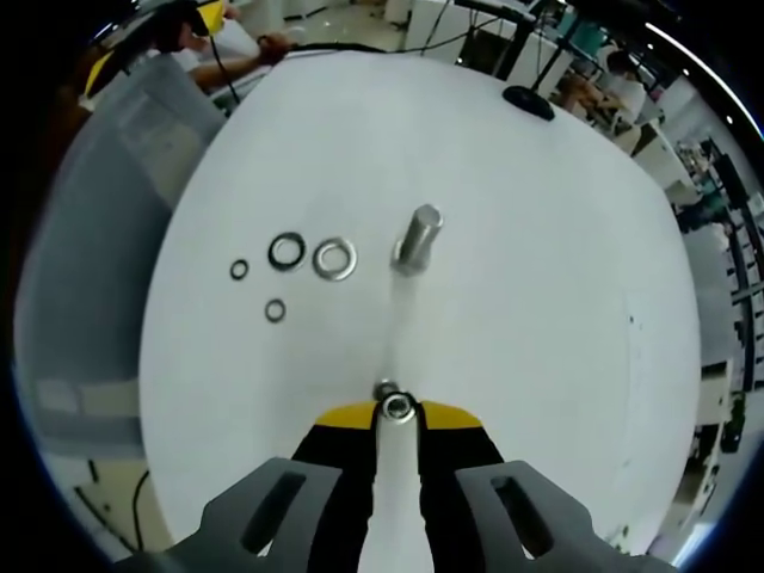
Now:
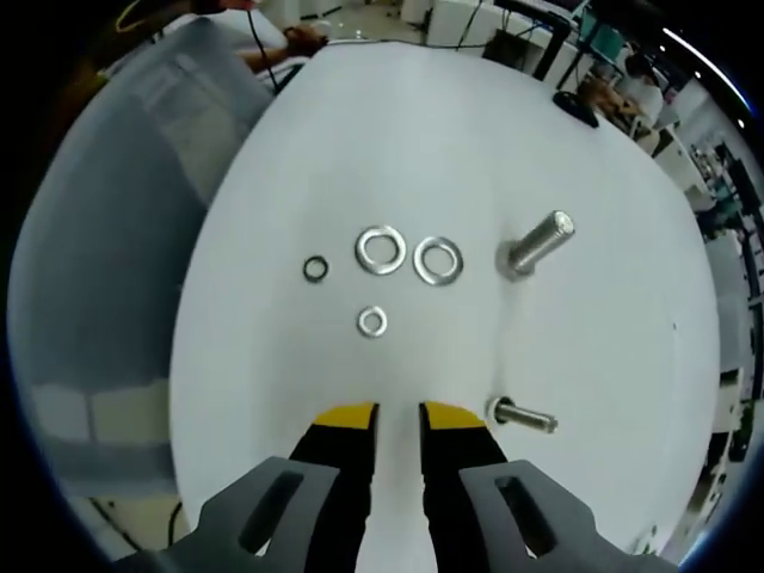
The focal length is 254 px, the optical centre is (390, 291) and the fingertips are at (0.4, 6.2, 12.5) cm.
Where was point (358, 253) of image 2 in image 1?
[271, 255]
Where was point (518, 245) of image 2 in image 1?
[404, 240]
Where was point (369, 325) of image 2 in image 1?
[274, 314]
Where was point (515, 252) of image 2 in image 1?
[404, 247]
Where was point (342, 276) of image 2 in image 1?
[258, 274]
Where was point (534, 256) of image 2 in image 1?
[419, 250]
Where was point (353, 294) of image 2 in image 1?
[265, 289]
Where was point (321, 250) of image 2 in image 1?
[245, 254]
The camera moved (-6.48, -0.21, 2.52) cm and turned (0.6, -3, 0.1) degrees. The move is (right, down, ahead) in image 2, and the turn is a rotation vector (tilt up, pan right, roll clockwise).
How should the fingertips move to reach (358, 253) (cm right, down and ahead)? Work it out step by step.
In image 1: (271, 255)
Lens distortion: too large to triangulate
Depth by eye ≈ 16.7 cm
Right of the camera = (x - centre x) * depth / focal length = (358 - 390) * 16.7 / 254 = -2.1 cm
Down from the camera = (y - centre y) * depth / focal length = (253 - 291) * 16.7 / 254 = -2.5 cm
Offset = (right, down, depth) - fingertips = (-2.1, -2.5, 16.7) - (0.4, 6.2, 12.5) = (-2.5, -8.7, 4.2) cm
Between the fingers? no
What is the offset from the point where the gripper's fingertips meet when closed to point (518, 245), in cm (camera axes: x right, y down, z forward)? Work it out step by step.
In image 1: (404, 240)
Lens distortion: too large to triangulate
Depth by eye ≈ 15.4 cm
Right of the camera ≈ 8.7 cm
Down from the camera ≈ -3.1 cm
Offset = (right, down, depth) - fingertips = (8.7, -3.1, 15.4) - (0.4, 6.2, 12.5) = (8.3, -9.3, 2.9) cm
Between the fingers? no
